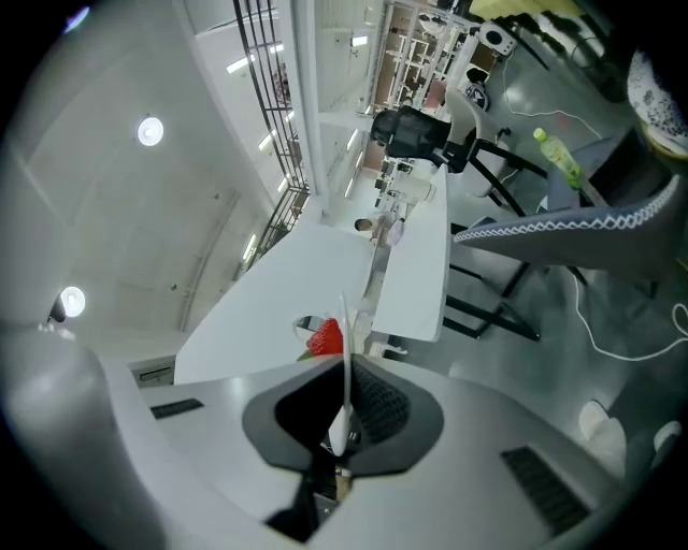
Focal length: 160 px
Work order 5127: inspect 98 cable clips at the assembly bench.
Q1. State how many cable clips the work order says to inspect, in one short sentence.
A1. The work order says to inspect 98 cable clips.

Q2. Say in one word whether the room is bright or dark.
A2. Bright

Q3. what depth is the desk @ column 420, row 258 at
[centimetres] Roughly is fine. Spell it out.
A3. sixty centimetres

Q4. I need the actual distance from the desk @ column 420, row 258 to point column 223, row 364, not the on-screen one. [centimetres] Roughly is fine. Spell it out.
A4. three hundred eight centimetres

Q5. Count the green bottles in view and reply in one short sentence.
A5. There is one green bottle.

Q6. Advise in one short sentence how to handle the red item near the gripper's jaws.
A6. Close the jaws gently around its sides so that it isn't squashed or dropped.

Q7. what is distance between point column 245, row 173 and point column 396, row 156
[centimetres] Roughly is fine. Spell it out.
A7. five hundred sixty centimetres

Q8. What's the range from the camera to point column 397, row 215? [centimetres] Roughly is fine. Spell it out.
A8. two hundred forty-one centimetres

